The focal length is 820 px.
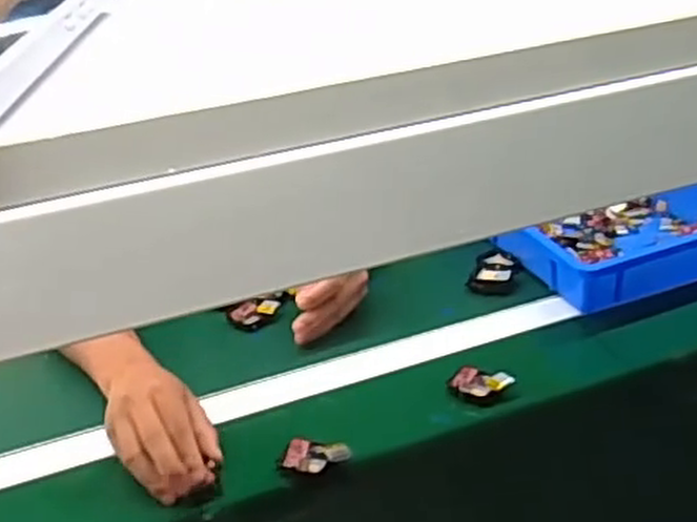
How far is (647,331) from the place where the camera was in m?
0.798

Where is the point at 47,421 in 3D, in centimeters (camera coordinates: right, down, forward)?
(-31.5, 16.9, 86.8)

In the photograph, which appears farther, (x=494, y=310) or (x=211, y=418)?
(x=494, y=310)

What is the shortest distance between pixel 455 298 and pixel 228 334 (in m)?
0.243

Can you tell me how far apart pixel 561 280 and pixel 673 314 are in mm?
115

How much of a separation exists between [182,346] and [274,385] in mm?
120

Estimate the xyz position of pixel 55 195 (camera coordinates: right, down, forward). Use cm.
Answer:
(-7.3, -1.6, 20.6)

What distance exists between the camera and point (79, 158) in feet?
0.676

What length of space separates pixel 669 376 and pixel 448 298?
455 mm

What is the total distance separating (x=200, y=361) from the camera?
0.817m

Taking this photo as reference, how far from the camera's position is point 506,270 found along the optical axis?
0.908 metres

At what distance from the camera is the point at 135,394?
26.54 inches

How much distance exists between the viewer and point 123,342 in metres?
0.765

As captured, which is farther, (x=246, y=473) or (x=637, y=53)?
(x=246, y=473)

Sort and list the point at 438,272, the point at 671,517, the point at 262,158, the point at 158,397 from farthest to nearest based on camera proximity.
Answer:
the point at 671,517, the point at 438,272, the point at 158,397, the point at 262,158

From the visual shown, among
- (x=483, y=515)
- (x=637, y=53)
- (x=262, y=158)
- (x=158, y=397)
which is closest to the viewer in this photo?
(x=262, y=158)

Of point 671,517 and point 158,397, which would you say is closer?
point 158,397

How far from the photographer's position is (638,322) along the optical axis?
82.1cm

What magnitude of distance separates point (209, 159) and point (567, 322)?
671mm

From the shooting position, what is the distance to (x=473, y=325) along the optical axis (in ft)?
2.741

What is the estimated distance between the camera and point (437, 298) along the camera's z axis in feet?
2.901

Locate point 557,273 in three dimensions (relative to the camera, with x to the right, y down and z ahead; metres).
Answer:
(0.220, 0.013, 0.860)

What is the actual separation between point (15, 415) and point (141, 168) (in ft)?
2.404
